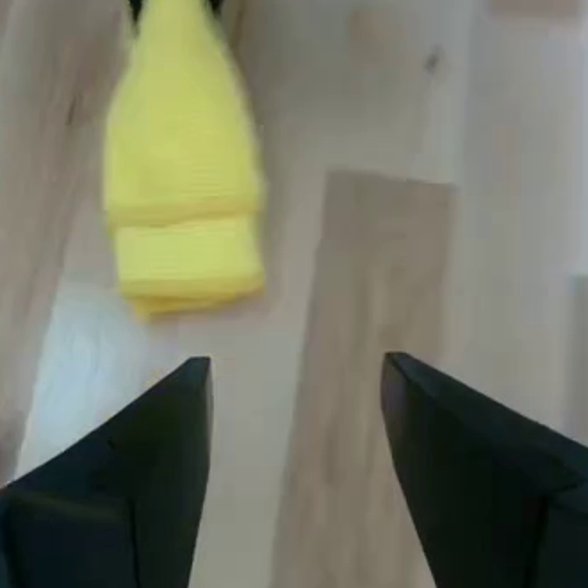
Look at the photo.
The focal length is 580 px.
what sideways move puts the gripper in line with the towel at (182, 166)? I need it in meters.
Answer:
0.027 m left
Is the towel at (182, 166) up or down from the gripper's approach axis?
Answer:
up
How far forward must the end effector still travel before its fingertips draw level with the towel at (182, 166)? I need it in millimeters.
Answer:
75 mm
